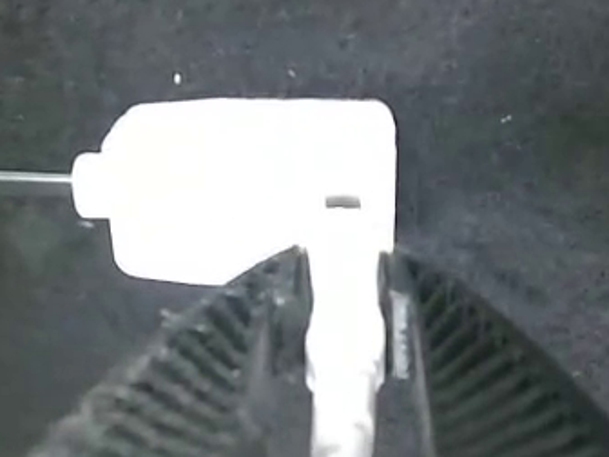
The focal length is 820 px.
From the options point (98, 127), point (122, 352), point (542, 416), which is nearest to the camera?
point (542, 416)

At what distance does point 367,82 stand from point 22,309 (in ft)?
0.298

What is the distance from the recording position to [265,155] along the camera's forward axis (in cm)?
14.0

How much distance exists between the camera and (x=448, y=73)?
0.139 meters

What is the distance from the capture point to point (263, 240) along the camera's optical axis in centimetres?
14.7

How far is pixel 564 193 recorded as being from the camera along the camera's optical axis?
0.494 ft

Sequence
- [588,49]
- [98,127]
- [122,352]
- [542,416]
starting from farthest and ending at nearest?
[122,352]
[98,127]
[588,49]
[542,416]

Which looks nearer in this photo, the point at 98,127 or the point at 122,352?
the point at 98,127

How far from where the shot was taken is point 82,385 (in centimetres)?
19.5

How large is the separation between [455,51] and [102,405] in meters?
0.079

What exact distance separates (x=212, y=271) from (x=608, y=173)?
7.4 cm

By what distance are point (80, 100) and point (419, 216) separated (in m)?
0.066

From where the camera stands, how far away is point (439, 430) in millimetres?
93

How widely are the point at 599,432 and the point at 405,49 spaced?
0.239 ft

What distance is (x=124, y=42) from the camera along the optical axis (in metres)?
0.144

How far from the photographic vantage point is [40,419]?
0.666ft

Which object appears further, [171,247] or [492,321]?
[171,247]

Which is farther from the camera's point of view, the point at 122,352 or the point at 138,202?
the point at 122,352

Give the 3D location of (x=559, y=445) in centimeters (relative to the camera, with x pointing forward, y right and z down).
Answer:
(8.9, 2.7, 2.3)

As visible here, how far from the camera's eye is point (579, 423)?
0.091 metres

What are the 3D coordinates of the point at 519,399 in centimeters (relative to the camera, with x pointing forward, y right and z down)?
(9.6, 2.5, 2.0)

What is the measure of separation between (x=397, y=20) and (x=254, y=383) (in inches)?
2.60

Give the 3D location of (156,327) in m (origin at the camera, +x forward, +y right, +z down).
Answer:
(0.182, -0.031, 0.021)
